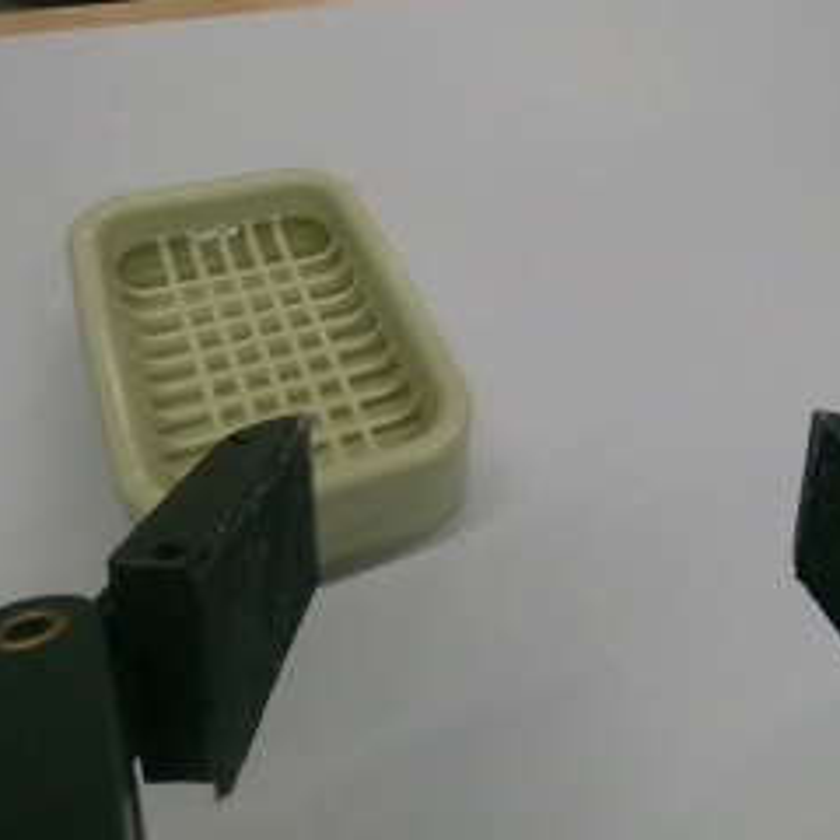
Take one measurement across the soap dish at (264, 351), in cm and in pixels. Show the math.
Actual size: about 8.4 cm
Edge pixels: (104, 416), (442, 338)
Size in the image = sqrt((442 - 104)^2 + (416 - 338)^2) = 347 px
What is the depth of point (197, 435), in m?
0.195
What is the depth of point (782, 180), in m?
0.326
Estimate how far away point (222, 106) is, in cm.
31.8
